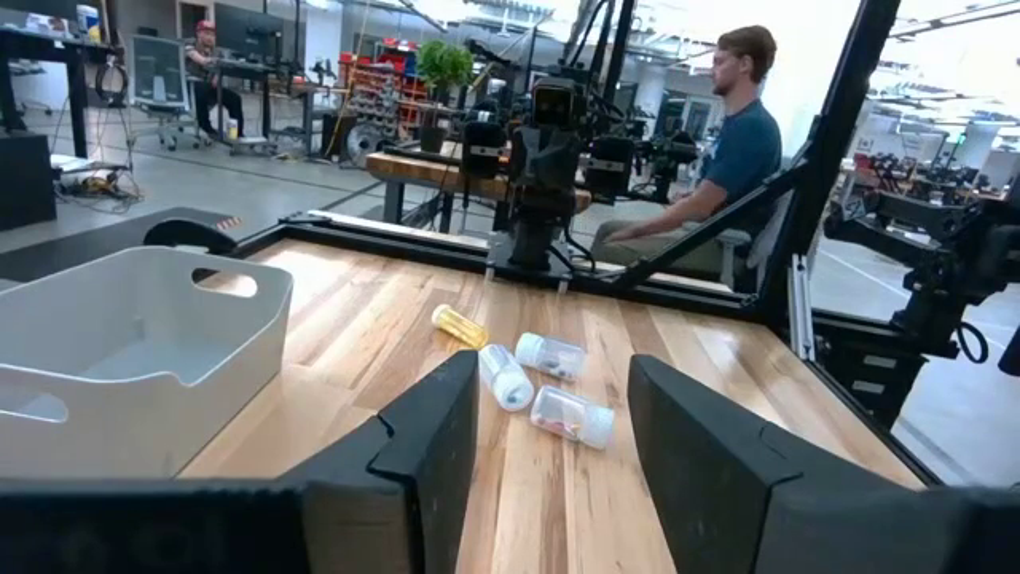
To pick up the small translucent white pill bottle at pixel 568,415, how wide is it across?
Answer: 3.5 centimetres
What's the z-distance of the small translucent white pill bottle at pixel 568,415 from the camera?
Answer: 42.3 centimetres
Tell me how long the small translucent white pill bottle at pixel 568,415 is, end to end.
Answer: 6.6 centimetres
